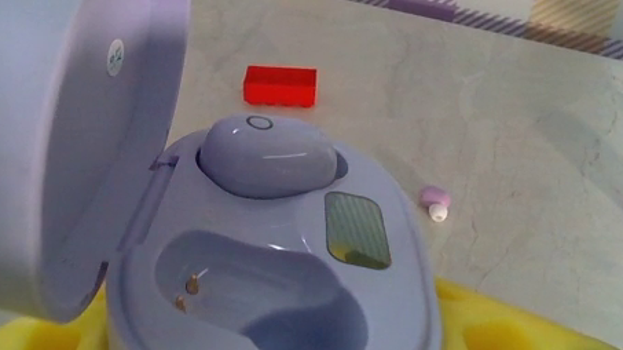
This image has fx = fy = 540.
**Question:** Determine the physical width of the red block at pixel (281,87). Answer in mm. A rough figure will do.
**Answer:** Just about 36 millimeters.

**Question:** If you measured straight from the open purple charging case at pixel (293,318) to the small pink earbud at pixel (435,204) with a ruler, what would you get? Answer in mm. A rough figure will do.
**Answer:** The distance is about 331 millimeters.

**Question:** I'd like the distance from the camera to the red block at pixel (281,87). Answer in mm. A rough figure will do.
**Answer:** Around 474 millimeters.

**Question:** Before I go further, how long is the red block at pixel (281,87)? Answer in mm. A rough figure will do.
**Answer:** It comes to about 64 millimeters.

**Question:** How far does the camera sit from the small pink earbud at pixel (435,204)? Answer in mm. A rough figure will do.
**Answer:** About 374 millimeters from the camera.

